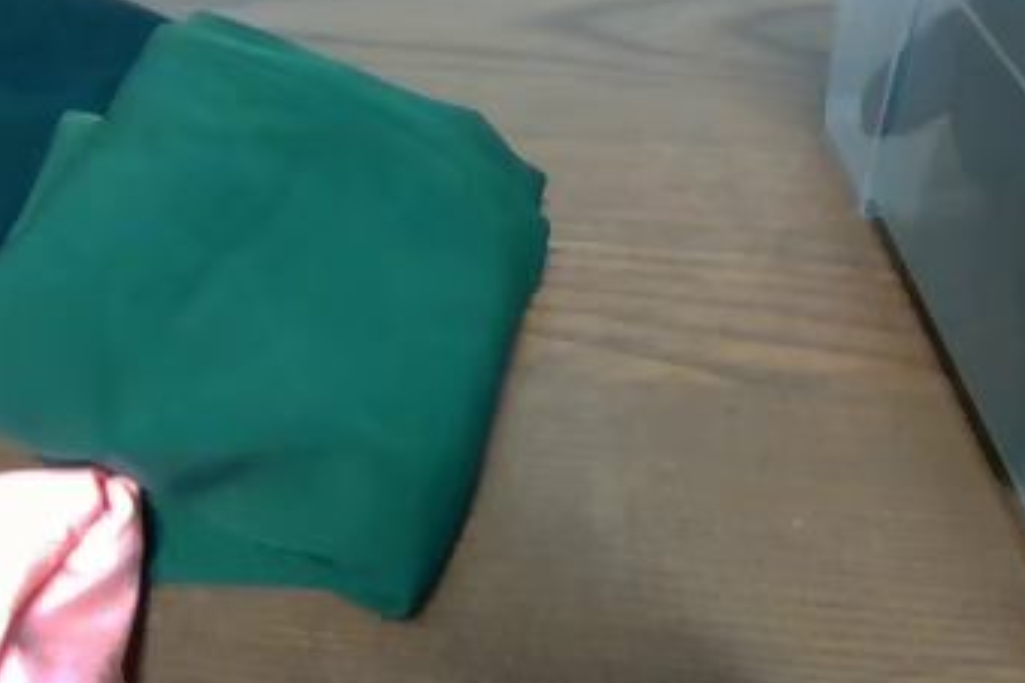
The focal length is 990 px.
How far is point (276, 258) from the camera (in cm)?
25.1
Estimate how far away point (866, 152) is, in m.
0.355
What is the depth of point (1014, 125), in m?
0.231
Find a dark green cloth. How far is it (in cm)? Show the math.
Location: (234, 327)
Opposite edges: (15, 233), (491, 411)
Span in the image = √((491 - 15)² + (411 - 233)²) = 508 px
Actual span ≈ 12.4 cm
Distance = focal length × actual span / span in the image = 990 × 12.4 / 508 = 24.2 cm
